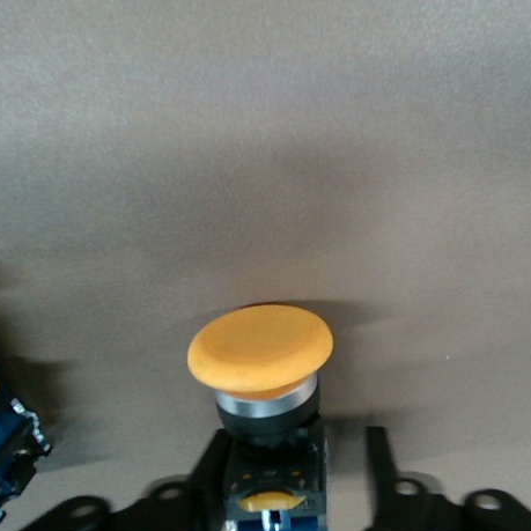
Say the depth of the yellow button seen at (263, 347). 11.8 centimeters.
Find the true width of the yellow button seen at (263, 347). 3.8 centimeters.
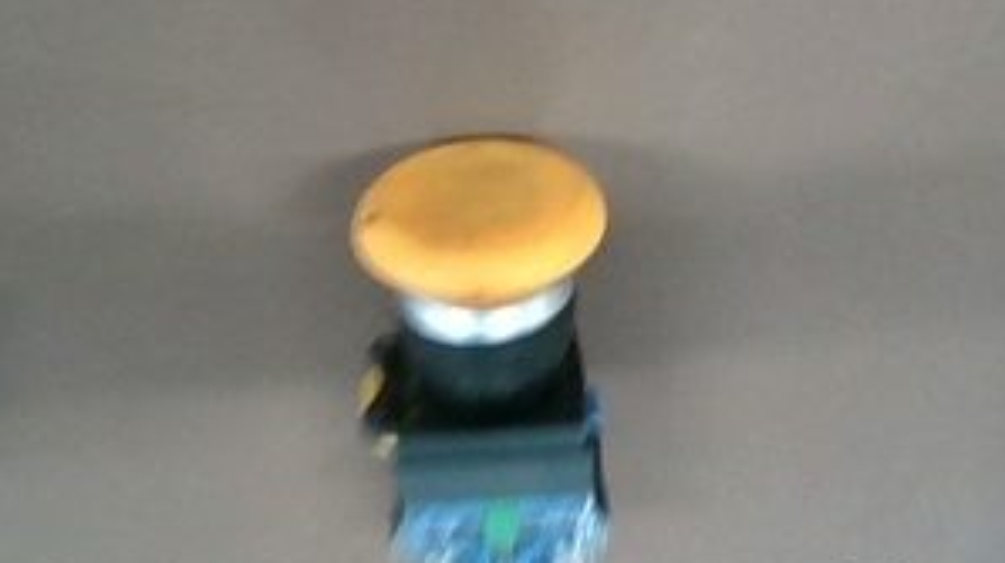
Say the depth of the yellow button seen at (477, 220). 20.1 centimeters.
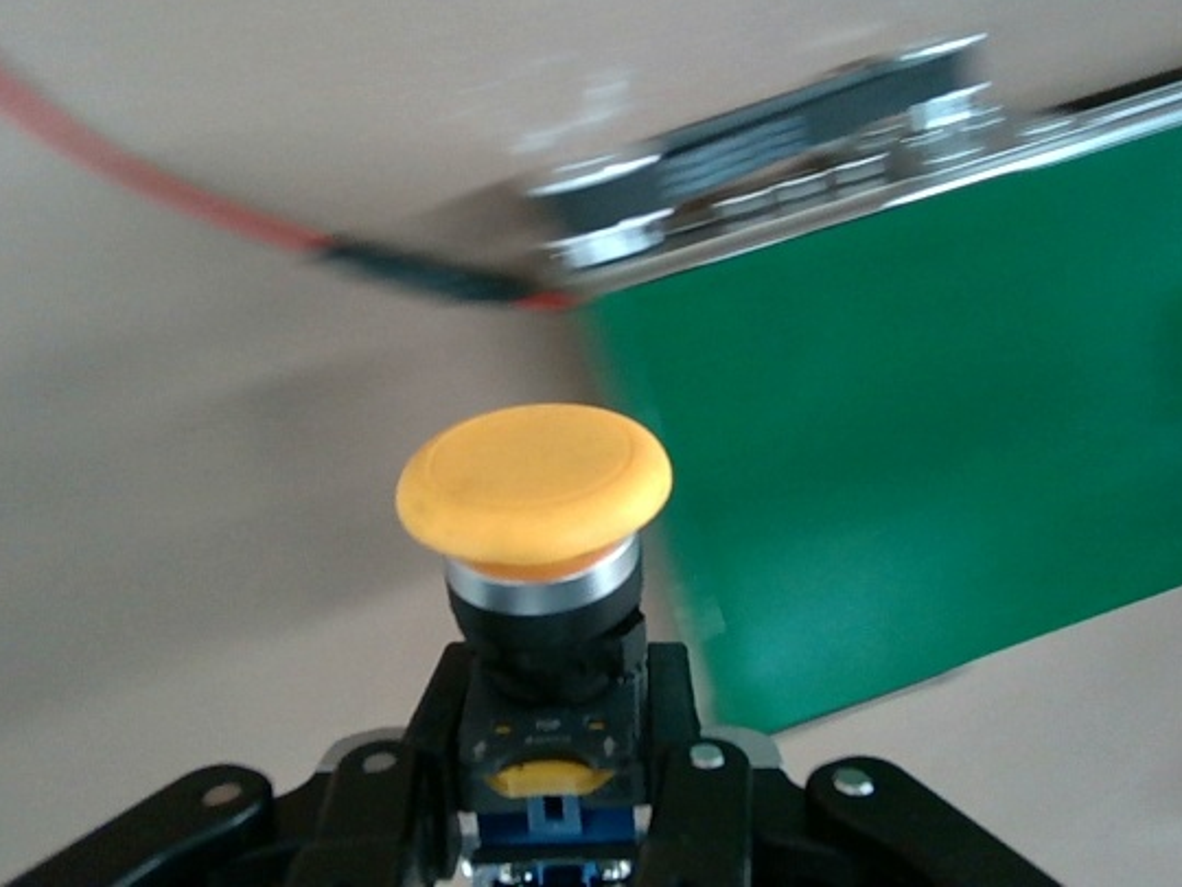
Say the depth of the yellow button seen at (528, 487). 11.1 centimeters.
